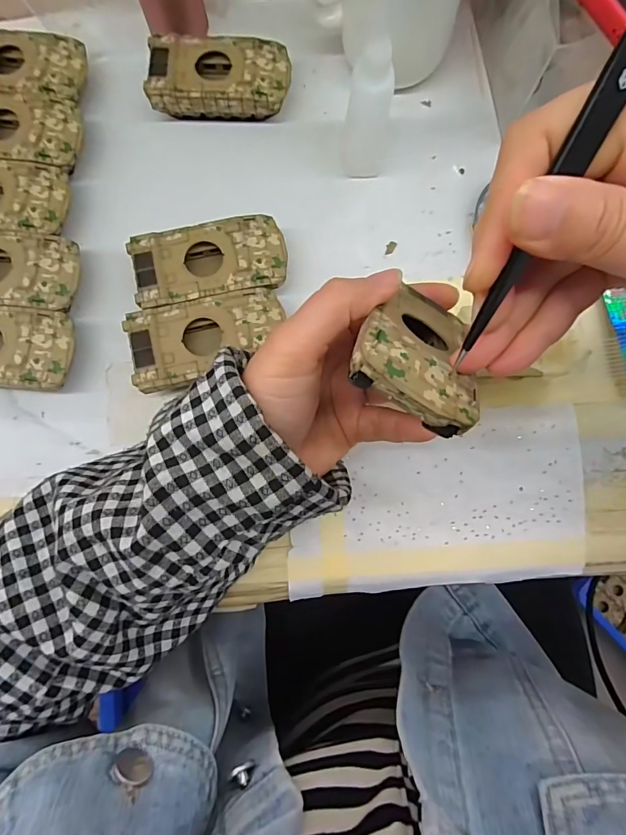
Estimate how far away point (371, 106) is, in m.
0.261
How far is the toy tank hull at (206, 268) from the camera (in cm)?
28.6
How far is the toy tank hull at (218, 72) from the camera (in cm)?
30.7
